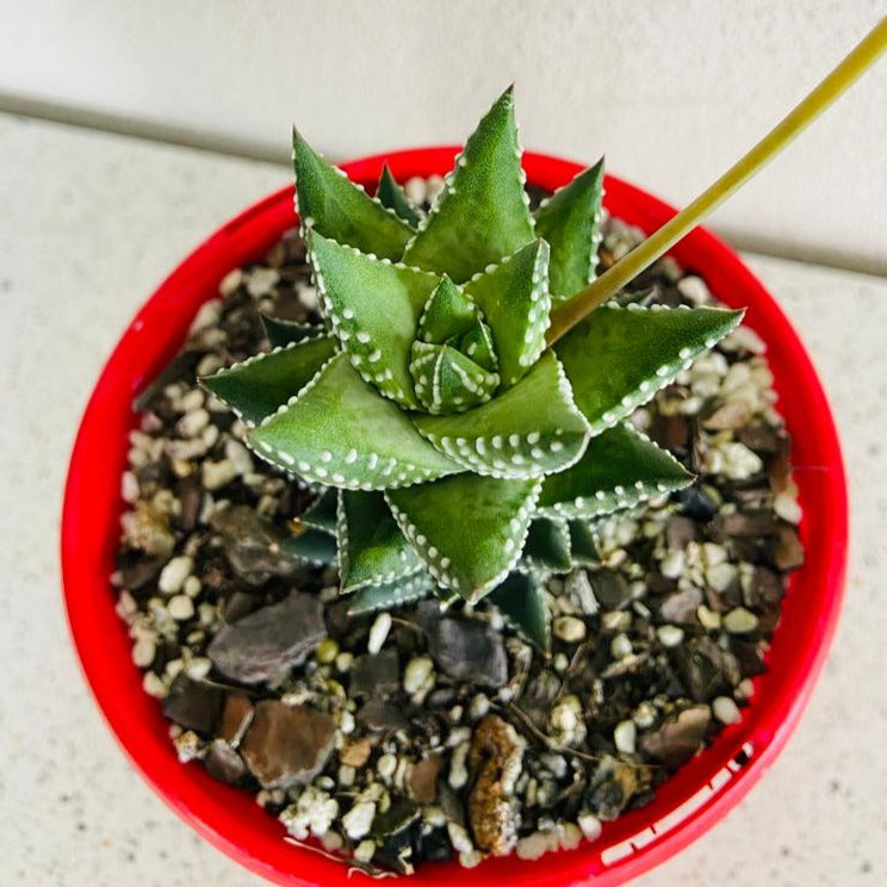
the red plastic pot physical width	13.1 centimeters.
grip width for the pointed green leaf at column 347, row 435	1.5 centimeters.
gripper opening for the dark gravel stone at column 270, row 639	1.2 centimeters.
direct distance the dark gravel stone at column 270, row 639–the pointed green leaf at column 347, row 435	7.8 centimeters.
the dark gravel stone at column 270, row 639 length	2.1 centimeters.
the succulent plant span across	7.5 centimeters.
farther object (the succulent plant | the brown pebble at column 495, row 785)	The brown pebble.
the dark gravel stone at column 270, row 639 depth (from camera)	28.6 centimeters.
